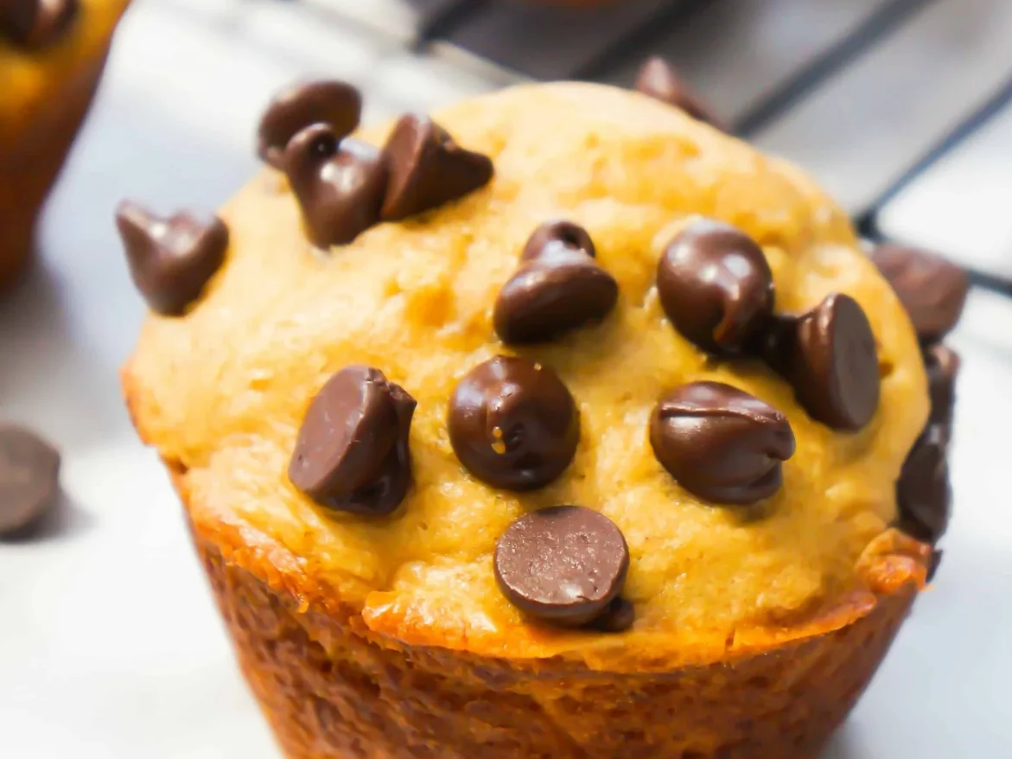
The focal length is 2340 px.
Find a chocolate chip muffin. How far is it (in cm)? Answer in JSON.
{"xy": [539, 465], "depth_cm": 17.4}
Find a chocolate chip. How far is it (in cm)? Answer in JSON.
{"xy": [722, 442], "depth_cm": 17.2}
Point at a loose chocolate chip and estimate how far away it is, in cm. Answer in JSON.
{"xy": [355, 443], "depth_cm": 17.0}
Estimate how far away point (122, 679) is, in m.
0.21
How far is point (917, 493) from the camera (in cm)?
18.8
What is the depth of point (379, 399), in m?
0.17
